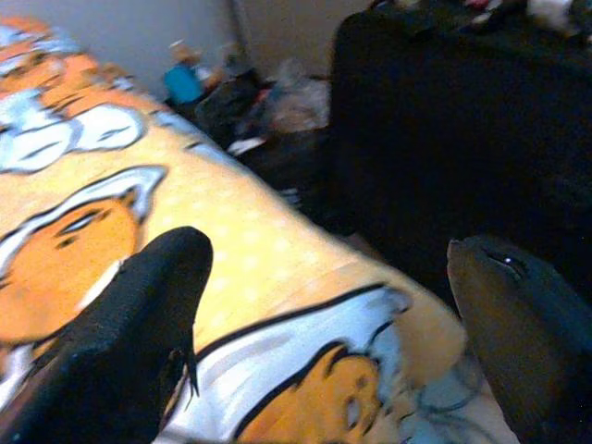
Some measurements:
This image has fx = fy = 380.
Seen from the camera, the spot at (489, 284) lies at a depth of 3 in.
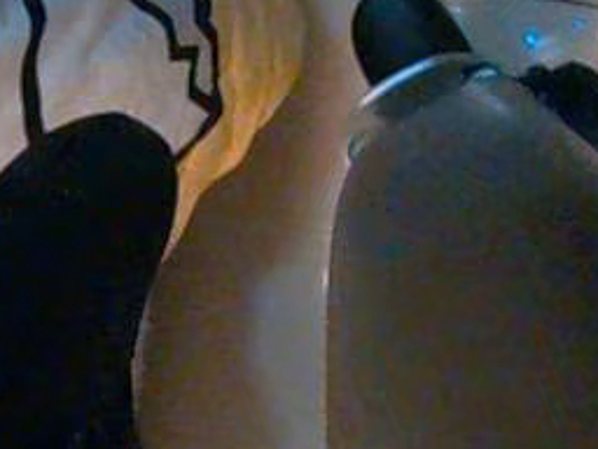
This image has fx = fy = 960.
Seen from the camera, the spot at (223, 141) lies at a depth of 14 in.
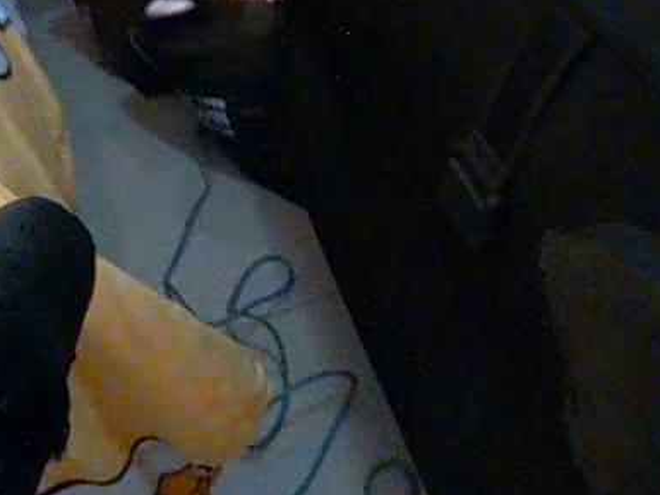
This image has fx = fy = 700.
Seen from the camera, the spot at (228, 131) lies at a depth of 40 in.
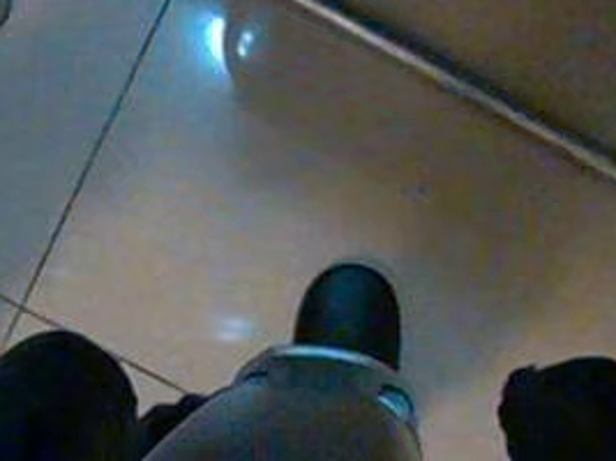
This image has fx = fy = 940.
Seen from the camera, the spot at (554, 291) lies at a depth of 23 in.
